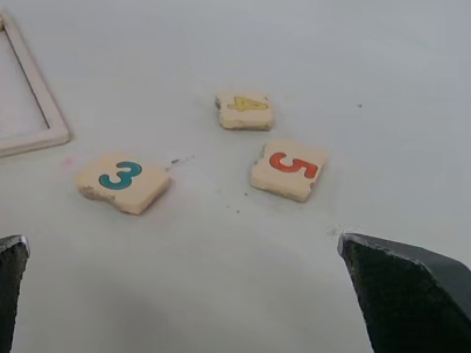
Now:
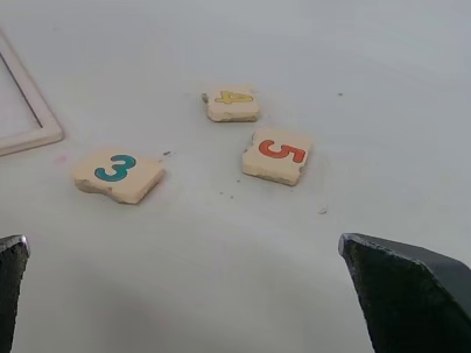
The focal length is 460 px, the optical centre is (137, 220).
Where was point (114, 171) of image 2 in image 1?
[119, 179]
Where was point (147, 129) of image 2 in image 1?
[156, 135]
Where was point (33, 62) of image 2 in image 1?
[45, 58]
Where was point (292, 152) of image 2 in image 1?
[303, 166]
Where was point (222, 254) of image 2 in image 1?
[223, 272]
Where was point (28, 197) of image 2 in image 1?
[30, 201]
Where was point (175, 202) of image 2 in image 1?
[179, 213]
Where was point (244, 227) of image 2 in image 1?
[248, 245]
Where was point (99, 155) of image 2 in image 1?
[105, 160]
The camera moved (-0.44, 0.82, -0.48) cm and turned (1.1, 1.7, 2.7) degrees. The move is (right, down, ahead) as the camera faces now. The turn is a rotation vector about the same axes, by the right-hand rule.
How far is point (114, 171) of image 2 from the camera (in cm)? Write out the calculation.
In image 1: (119, 179)
Lens distortion: small
With the camera's turn undone = (119, 179) rotated by (-1.1, -1.7, -2.7) degrees = (104, 189)
Shift in y = 189 - 171 = 18 px
Pixels from centre = 189 - 220 = -31 px
Depth = (focal length * move down - pixels from centre * move ahead) / shift = (460 * 0.82 - (-31) * (-0.48)) / 18 = (377.2 - 14.88) / 18 = 362.32 / 18 = 20.1 cm
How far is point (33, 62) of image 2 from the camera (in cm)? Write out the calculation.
In image 1: (45, 58)
Lens distortion: small
With the camera's turn undone = (45, 58) rotated by (-1.1, -1.7, -2.7) degrees = (24, 72)
Shift in y = 72 - 62 = 10 px
Pixels from centre = 72 - 220 = -148 px
Depth = (focal length * move down - pixels from centre * move ahead) / shift = (460 * 0.82 - (-148) * (-0.48)) / 10 = (377.2 - 71.04) / 10 = 306.16 / 10 = 30.6 cm
